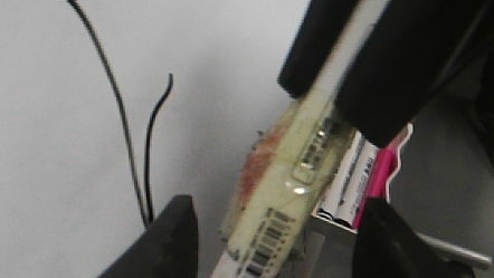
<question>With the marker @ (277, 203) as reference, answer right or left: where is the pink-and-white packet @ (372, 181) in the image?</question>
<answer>Right</answer>
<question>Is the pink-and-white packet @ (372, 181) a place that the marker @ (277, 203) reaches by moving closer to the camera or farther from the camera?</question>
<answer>Farther</answer>
